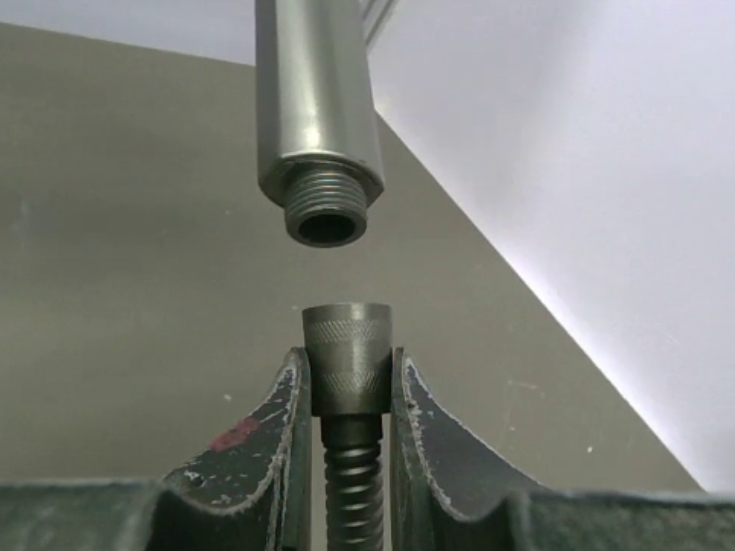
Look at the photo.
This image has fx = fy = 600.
i need the depth for point (358,279)
Tell me briefly. Answer: The depth is 53.1 cm.
Give an estimate of the distance between point (706,159) and point (445,183). Tell me briefly. Answer: Close to 30.2 cm.
Give the depth of point (706,159) relative to the camera. Tell me briefly. Answer: 57.9 cm.
Which one is more in the foreground, point (560,305) or point (610,536)? Tell me briefly. Answer: Point (610,536) is nearer the lens.
What's the z-distance of point (445,183) from the camera? Tell me briefly. Answer: Its depth is about 77.1 cm.
How far off is point (169,99) from whoever took this picture? Tell me briefly. Answer: Close to 58.2 cm.
How much distance separates the camera from point (539,11)? Tell me briefly. Answer: Point (539,11) sits about 67.7 cm away.
Quick check: how far is point (169,99) from point (610,536)? Tell me briefly. Answer: Straight line: 61.5 cm.
